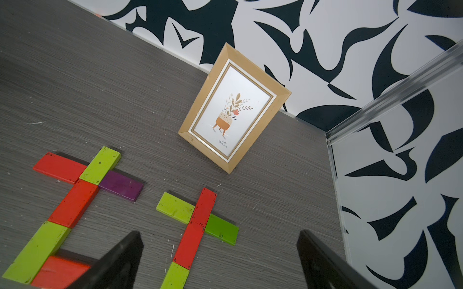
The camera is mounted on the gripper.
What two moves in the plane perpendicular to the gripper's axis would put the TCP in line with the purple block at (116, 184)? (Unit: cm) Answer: To center the purple block at (116, 184) on the tool axis, the gripper moves 17.5 cm left and 8.2 cm down.
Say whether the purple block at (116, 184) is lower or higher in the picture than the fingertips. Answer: In the picture, the purple block at (116, 184) appears higher than the fingertips.
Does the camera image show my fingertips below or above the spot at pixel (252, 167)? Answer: In the camera image, the fingertips are below the spot at pixel (252, 167).
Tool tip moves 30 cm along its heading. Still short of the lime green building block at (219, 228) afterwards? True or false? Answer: False.
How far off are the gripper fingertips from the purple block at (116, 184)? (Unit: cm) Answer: About 24.3 cm straight-line.
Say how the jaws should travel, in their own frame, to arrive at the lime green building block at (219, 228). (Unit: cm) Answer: It's 0.8 cm left, 16.2 cm down and 13.4 cm forward.
